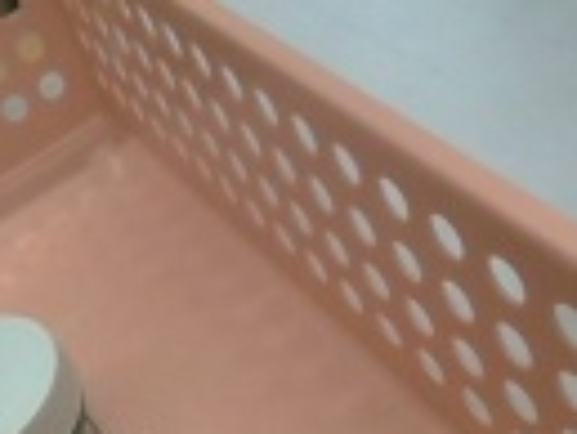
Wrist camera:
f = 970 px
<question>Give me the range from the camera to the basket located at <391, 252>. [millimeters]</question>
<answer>Approximately 193 mm.</answer>
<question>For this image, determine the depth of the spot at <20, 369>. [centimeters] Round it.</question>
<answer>Approximately 19 cm.</answer>
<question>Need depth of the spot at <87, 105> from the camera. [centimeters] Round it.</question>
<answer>I'd say 35 cm.</answer>
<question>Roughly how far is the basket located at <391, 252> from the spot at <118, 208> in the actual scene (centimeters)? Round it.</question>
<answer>Roughly 14 cm in a straight line.</answer>
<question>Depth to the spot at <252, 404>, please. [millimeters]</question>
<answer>I'd estimate 239 mm.</answer>
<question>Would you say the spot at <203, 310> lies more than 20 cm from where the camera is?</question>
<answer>Yes</answer>
